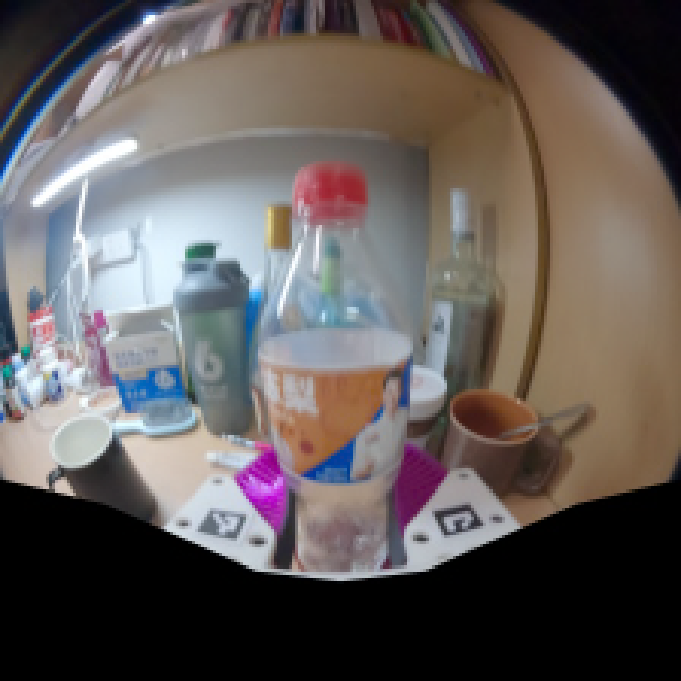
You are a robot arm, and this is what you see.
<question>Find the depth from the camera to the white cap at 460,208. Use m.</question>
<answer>0.262 meters.</answer>
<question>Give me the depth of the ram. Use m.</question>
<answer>No ram in view, so I can't say.</answer>
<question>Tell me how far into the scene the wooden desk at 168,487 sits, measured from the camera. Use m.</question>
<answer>0.208 meters.</answer>
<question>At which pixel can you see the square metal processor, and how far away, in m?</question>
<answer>I can't find the square metal processor in this picture.</answer>
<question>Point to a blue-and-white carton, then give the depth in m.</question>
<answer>141,366, 0.317 meters</answer>
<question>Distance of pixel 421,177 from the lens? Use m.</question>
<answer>0.508 meters.</answer>
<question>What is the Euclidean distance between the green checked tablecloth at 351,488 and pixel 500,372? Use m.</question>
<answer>I'd need a view that shows the green checked tablecloth, and this one doesn't.</answer>
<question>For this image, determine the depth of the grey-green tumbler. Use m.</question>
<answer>0.272 meters.</answer>
